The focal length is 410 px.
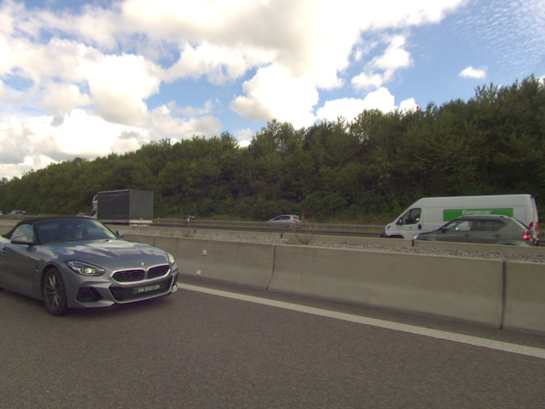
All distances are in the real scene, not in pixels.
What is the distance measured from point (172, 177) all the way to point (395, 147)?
4287 cm

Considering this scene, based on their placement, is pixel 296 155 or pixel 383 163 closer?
pixel 383 163

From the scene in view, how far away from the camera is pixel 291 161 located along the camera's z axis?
60.6m

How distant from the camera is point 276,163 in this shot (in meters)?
70.8

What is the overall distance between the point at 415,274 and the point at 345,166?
59.0m

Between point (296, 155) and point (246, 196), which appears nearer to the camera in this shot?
point (296, 155)

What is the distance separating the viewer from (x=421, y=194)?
168 ft

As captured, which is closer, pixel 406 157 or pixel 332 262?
pixel 332 262

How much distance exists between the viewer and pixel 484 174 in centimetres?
4787

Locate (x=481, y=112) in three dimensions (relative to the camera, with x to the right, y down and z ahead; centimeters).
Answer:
(2317, -998, 4772)

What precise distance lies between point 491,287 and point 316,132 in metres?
67.2

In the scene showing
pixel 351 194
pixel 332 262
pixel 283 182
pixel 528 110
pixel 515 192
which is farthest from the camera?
pixel 283 182

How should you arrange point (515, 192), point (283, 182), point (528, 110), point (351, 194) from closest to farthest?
point (528, 110) → point (515, 192) → point (351, 194) → point (283, 182)

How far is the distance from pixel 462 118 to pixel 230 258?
49723 mm

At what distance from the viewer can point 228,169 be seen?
73994 millimetres

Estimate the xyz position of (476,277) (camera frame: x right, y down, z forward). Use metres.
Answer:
(2.58, 0.90, 5.48)

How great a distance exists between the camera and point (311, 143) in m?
70.0

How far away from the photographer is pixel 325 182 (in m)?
58.6

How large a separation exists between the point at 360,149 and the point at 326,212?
15.5m

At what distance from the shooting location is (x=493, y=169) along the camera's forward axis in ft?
159

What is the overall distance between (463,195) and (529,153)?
7154mm

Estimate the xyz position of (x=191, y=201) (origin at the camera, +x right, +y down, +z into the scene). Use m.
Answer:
(-15.33, -0.58, 76.06)

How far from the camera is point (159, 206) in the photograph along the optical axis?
102ft
